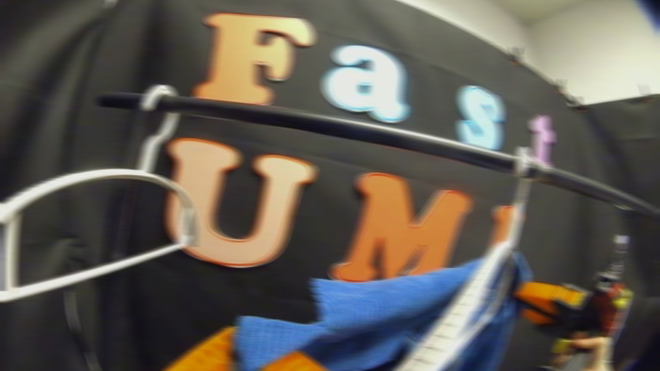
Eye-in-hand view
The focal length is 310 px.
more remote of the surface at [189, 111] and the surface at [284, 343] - The surface at [189, 111].
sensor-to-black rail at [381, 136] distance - 226 millimetres.
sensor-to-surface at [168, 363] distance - 632 millimetres.
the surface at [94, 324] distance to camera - 533 millimetres.
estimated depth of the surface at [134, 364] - 619 millimetres.
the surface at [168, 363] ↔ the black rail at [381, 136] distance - 891 millimetres.
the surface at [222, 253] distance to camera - 619 millimetres.
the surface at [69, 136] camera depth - 476 millimetres.
